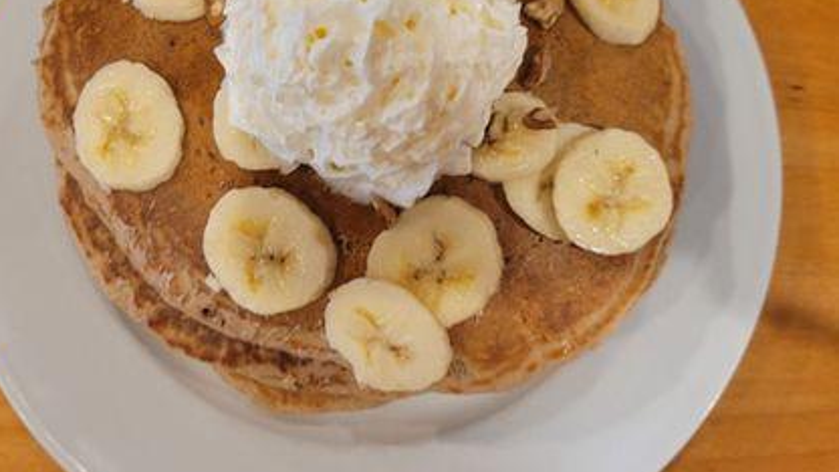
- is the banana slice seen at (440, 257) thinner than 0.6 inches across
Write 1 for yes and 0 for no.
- 0
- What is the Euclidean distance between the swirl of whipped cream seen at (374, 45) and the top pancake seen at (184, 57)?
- About 3.2 inches.
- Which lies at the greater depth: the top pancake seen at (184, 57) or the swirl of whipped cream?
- The top pancake.
